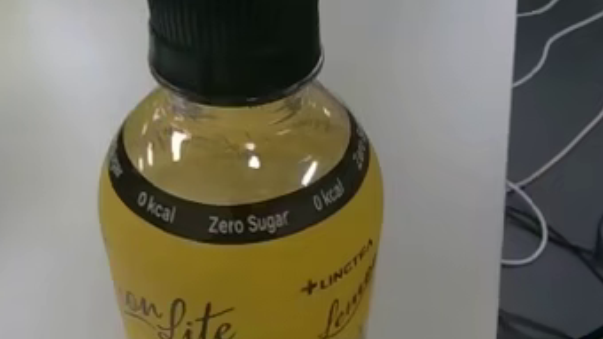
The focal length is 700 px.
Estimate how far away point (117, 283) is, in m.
0.153
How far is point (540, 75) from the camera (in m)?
1.794
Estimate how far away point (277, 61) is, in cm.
11.7
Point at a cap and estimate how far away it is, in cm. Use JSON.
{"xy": [231, 0], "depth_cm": 10.8}
